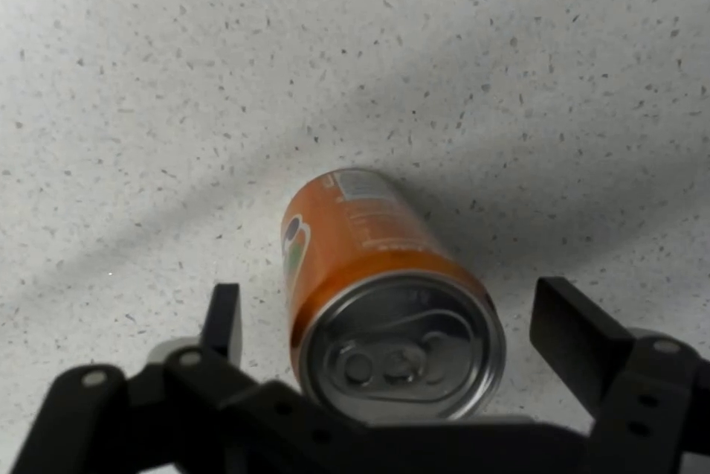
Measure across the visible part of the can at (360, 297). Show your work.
Physical span ≈ 5.2 cm
Endpoints: (287, 303), (484, 287)
Span in pixels = √((484 − 287)² + (303 − 287)²) = 198 px
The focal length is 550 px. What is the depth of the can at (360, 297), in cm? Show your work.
Depth = focal length × physical span ÷ span in pixels = 550 × 5.2 ÷ 198 = 14.4 cm
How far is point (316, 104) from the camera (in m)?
0.216
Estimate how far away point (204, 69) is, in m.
0.210
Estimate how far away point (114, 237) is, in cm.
23.2
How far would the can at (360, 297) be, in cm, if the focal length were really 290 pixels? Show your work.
Depth = focal length × physical span ÷ span in pixels = 290 × 5.2 ÷ 198 = 7.6 cm
